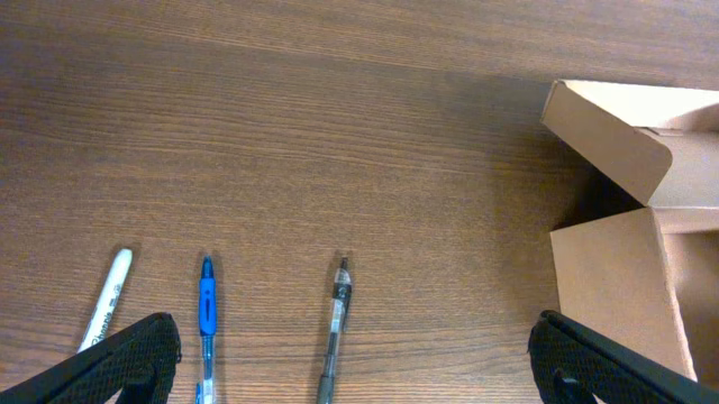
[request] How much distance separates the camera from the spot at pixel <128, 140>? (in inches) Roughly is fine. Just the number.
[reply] 12
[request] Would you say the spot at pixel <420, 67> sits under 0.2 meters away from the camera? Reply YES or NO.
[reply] NO
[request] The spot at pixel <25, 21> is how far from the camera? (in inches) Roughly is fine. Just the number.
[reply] 12
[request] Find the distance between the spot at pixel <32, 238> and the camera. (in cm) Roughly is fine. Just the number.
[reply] 27
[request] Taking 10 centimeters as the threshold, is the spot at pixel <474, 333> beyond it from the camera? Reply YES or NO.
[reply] YES
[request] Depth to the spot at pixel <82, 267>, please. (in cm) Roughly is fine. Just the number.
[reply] 27
